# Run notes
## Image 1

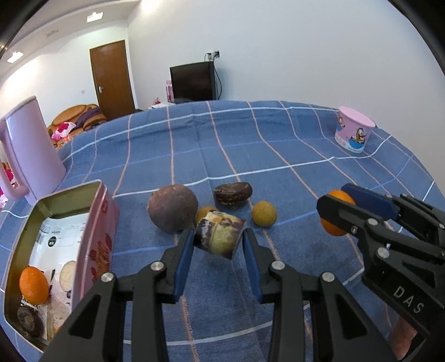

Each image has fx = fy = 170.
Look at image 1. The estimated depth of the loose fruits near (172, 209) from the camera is 6 in.
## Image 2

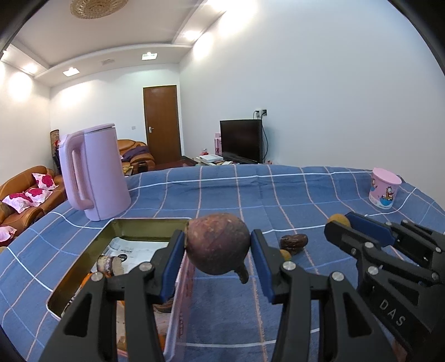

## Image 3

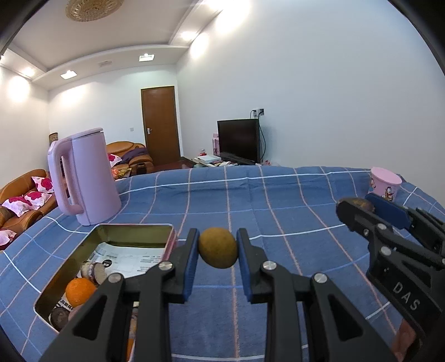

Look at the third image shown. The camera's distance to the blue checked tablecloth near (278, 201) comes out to 14 in.
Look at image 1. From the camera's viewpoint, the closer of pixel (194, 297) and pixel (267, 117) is pixel (194, 297).
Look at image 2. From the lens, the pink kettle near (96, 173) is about 12 in away.
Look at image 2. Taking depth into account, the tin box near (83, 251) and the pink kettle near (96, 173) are 8 in apart.
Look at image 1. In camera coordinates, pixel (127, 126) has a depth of 12 in.
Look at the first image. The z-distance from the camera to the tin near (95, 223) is 5 in.
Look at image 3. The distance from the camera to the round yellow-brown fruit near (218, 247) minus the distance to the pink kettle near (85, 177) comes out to -7 in.
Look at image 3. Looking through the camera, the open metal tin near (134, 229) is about 9 in away.
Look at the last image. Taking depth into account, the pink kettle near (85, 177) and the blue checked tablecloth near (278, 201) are 17 in apart.
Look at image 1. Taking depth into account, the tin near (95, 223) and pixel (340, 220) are 8 in apart.
